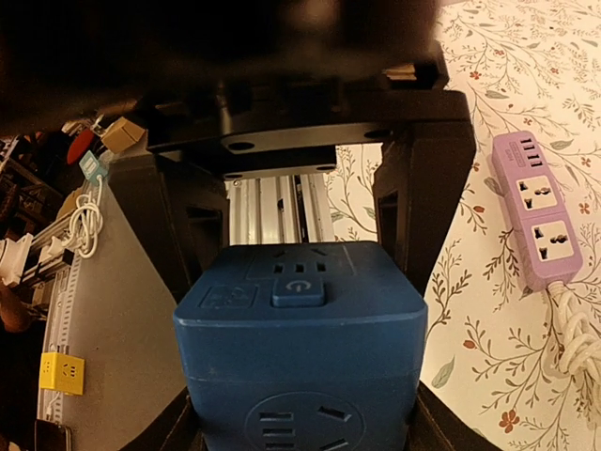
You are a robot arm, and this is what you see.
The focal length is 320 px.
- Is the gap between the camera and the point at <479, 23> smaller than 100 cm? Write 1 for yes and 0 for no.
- 1
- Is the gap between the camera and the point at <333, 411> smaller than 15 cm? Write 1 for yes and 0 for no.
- 1
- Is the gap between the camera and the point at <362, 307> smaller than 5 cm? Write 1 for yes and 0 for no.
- 0
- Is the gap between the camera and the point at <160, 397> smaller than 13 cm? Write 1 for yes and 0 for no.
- 0
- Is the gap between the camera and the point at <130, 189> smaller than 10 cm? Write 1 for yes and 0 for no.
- 1
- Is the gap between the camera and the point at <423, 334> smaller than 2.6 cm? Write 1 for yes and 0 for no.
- 0
